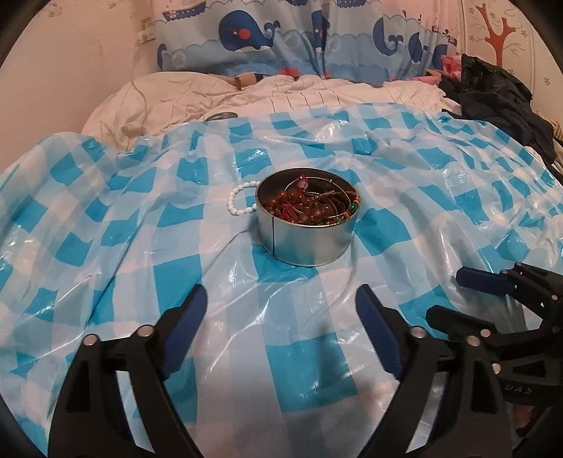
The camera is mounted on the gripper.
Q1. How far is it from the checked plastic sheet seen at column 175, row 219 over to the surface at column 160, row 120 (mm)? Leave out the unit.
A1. 582

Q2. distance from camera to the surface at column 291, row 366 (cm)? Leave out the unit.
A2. 12.9

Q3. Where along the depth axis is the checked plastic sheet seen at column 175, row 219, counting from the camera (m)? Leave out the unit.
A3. 0.240

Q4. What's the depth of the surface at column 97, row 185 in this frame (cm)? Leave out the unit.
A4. 29.9

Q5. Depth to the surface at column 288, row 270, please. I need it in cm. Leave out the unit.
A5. 19.0

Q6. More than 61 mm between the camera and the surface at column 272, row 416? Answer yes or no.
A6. Yes

